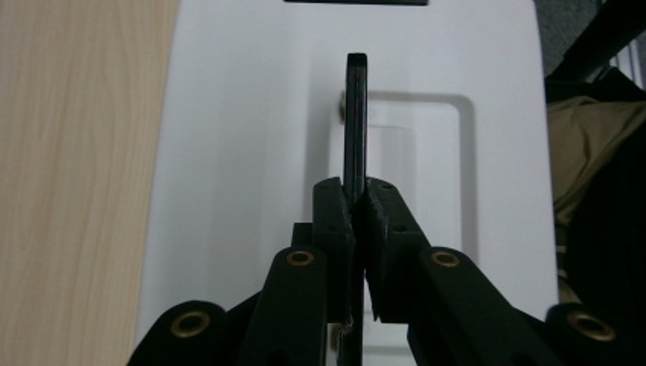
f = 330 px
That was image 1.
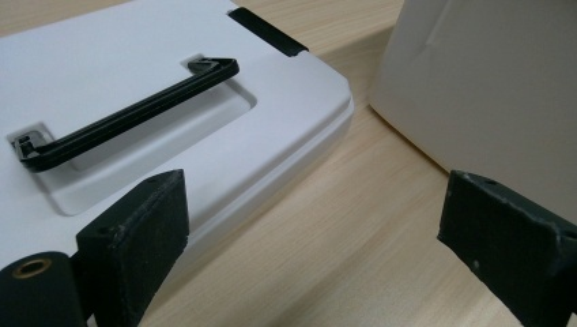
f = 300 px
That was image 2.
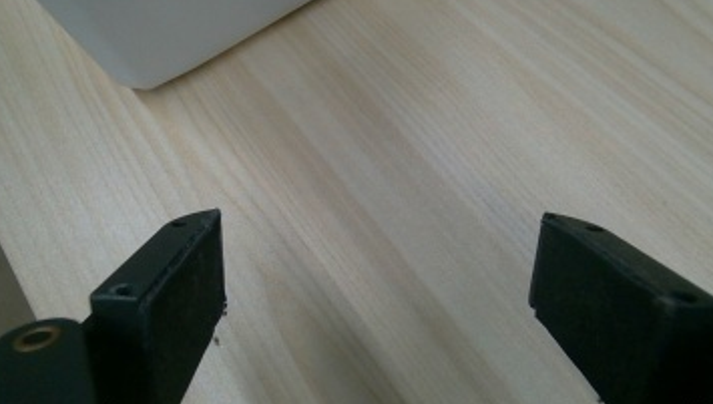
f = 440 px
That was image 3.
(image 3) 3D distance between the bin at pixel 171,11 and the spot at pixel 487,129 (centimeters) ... 11
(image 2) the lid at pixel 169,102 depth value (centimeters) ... 15
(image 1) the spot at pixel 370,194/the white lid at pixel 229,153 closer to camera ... spot at pixel 370,194
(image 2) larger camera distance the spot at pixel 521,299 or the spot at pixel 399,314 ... spot at pixel 399,314
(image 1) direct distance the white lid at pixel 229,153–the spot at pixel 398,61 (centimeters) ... 9
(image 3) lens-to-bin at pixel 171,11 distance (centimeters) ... 13
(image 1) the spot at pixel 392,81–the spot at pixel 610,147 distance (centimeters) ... 35
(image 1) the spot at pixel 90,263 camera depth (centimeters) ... 29
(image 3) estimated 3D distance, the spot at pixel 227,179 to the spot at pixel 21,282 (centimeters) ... 7
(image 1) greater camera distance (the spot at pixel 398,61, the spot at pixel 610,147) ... spot at pixel 610,147
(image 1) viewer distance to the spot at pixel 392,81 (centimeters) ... 16
